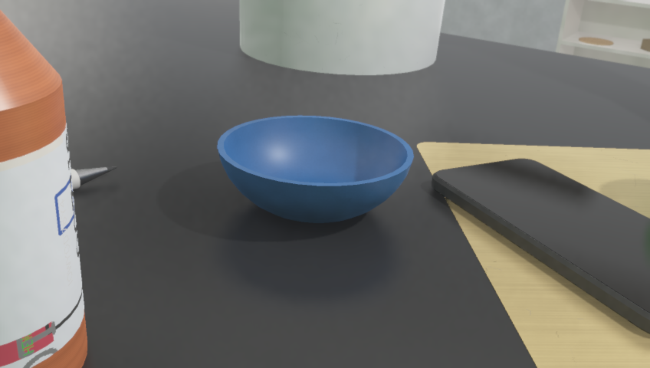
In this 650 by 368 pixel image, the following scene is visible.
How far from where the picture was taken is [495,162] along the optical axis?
0.39 m

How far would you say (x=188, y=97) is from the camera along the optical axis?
1.624 feet

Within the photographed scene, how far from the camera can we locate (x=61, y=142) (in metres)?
0.19

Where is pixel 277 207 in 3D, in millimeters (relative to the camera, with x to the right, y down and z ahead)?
(-21, 10, 301)

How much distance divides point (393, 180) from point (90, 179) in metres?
0.15

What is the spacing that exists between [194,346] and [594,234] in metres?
0.19

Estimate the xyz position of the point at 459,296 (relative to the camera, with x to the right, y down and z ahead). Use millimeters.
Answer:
(54, 45, 271)

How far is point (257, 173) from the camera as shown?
0.965ft

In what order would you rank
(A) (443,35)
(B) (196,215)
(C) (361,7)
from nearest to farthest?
1. (B) (196,215)
2. (C) (361,7)
3. (A) (443,35)

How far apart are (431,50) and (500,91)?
92 mm

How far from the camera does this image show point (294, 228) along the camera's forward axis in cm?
31.7

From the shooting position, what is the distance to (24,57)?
0.583ft

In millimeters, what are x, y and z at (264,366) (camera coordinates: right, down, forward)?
(-20, 61, 225)

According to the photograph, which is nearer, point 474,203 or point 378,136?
point 474,203

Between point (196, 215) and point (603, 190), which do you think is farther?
point (603, 190)

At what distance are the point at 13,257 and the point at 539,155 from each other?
0.33 meters

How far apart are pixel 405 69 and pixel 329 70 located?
71 mm

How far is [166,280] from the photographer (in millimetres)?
269

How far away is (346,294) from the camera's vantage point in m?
0.27

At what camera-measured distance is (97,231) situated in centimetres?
30.2

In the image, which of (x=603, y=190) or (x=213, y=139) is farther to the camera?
(x=213, y=139)

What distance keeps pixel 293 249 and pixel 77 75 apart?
316mm

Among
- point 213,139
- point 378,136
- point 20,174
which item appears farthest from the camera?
point 213,139
